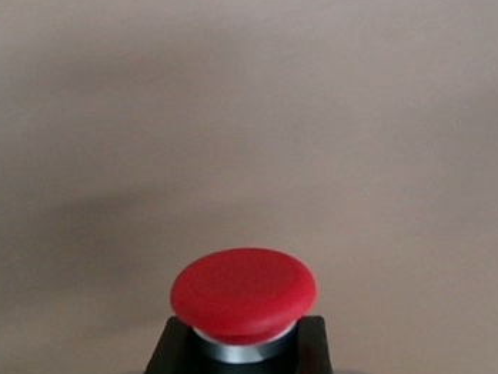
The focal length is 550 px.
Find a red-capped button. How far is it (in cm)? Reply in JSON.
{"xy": [241, 296], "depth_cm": 14.1}
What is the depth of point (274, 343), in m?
0.140
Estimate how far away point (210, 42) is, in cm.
29.8
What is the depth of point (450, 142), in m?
0.326
